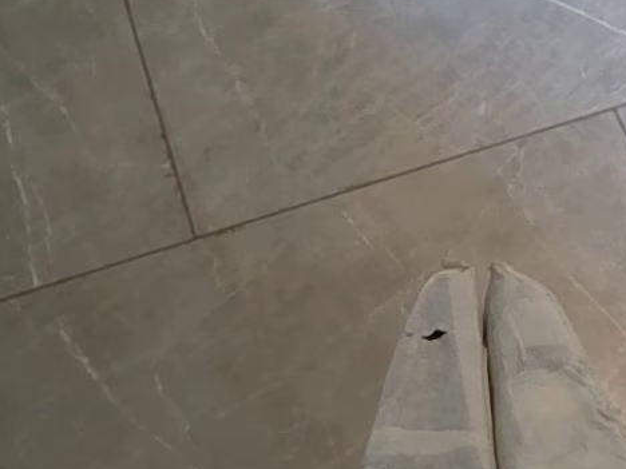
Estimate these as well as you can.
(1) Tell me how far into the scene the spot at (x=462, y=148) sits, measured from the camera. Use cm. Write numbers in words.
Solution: eighty-two centimetres
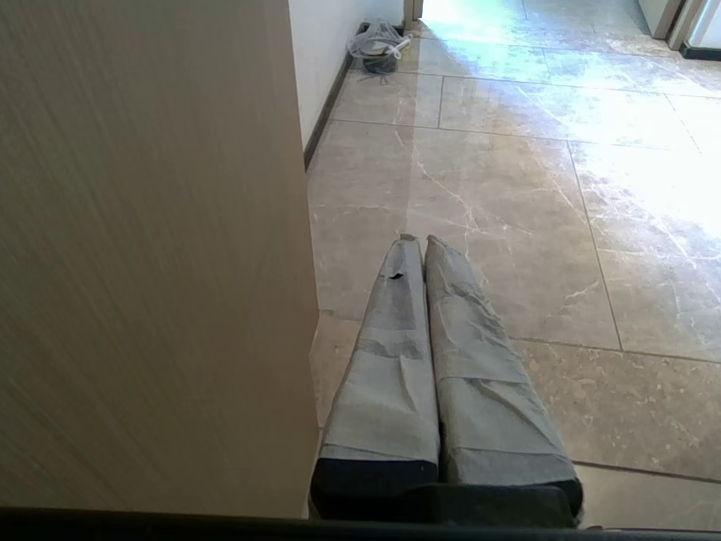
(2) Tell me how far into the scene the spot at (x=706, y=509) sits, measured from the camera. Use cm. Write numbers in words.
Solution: seventy-four centimetres
